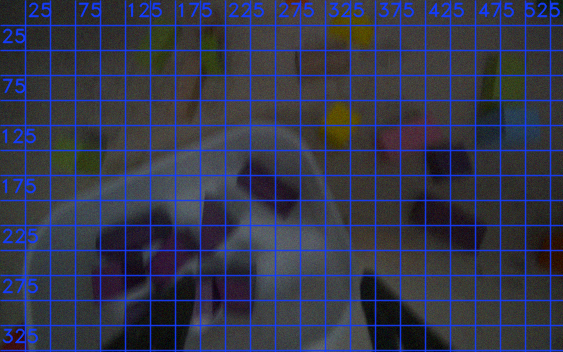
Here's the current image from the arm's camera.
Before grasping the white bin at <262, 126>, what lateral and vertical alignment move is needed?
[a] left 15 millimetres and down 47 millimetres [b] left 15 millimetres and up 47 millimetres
b
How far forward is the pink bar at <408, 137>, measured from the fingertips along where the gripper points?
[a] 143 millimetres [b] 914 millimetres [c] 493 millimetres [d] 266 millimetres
a
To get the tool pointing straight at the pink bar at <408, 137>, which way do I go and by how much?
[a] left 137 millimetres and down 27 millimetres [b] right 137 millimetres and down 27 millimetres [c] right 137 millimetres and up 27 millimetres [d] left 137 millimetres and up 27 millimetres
c
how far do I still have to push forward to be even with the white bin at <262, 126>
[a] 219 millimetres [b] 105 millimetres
b
